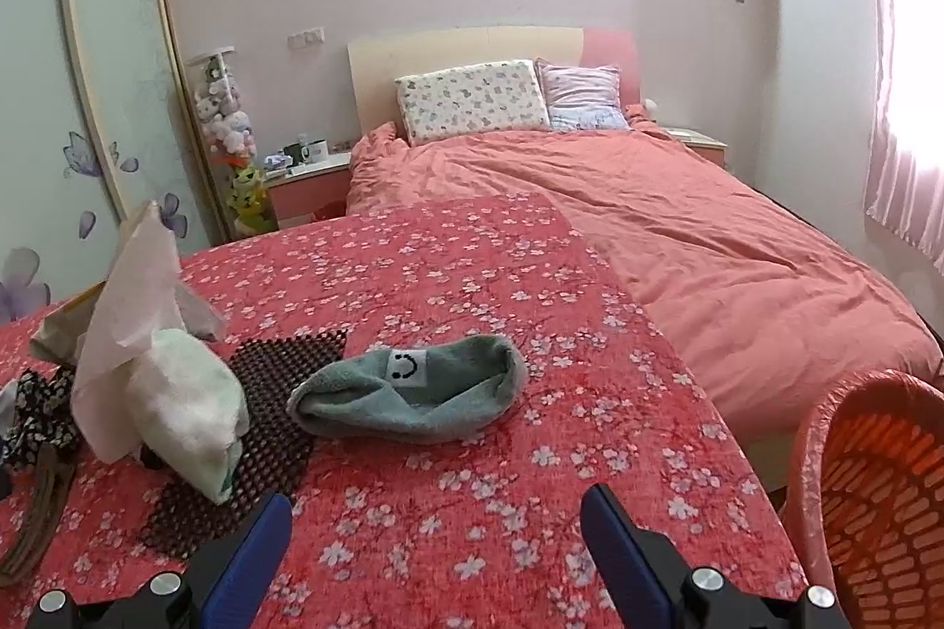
Looking at a transparency of this image from the side where it reads correctly, is the white crumpled bag at pixel x=191, y=405 to the left or right? Answer in JSON.
Answer:
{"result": "left"}
If a hook dragged the white crumpled bag at pixel x=191, y=405 horizontally until it reached the nearer side edge of the picture, would it move left or right? Answer in JSON.
Answer:
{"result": "left"}
